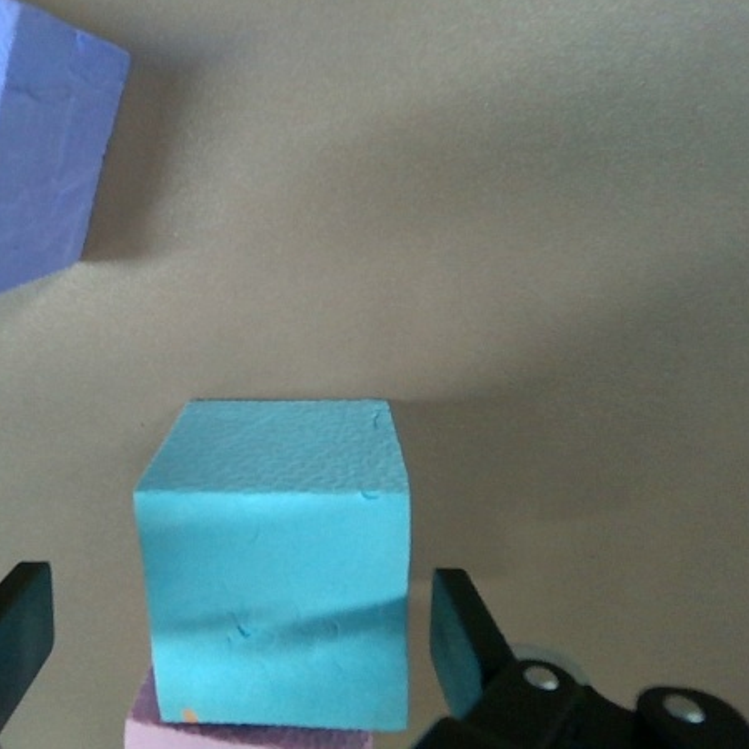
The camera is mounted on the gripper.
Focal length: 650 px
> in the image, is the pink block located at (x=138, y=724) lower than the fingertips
Yes.
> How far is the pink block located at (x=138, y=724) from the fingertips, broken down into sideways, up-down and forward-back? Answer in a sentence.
Move 24 mm left, 25 mm down and 13 mm back.
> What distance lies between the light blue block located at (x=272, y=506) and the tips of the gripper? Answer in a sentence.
That's about 44 mm.
